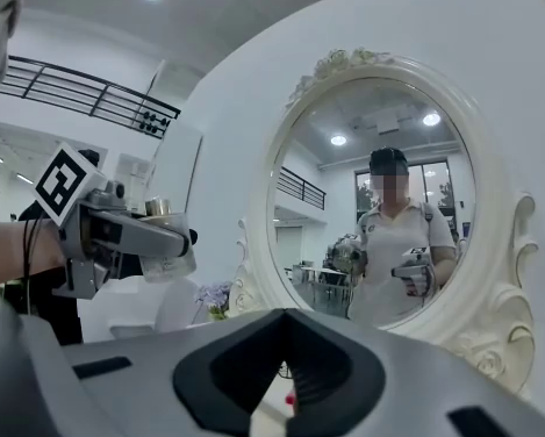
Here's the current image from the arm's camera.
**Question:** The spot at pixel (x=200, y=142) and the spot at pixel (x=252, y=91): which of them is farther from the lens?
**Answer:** spot at pixel (x=200, y=142)

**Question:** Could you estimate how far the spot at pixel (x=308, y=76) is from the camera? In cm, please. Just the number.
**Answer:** 40.2

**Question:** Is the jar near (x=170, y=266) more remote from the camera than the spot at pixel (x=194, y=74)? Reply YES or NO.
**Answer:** NO

